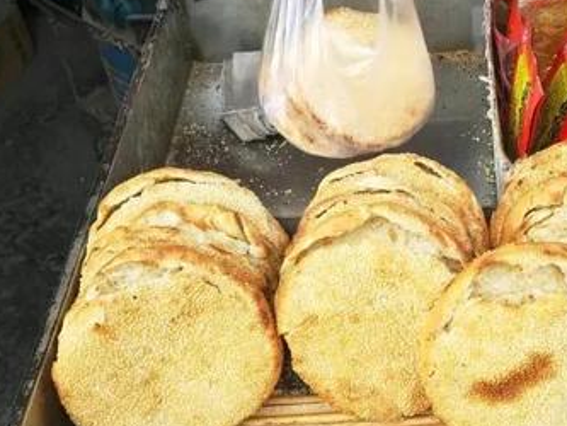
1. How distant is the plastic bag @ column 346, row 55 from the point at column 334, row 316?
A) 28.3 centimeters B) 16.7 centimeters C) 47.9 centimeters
A) 28.3 centimeters
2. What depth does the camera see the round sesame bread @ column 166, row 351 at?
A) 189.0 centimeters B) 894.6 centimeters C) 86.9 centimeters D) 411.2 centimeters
C) 86.9 centimeters
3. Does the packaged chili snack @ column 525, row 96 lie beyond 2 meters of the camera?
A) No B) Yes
A) No
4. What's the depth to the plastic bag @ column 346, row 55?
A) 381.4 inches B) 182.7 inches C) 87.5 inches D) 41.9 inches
D) 41.9 inches
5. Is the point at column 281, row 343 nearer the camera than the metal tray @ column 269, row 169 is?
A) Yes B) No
A) Yes
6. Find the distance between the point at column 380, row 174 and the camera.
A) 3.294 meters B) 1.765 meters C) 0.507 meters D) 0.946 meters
D) 0.946 meters
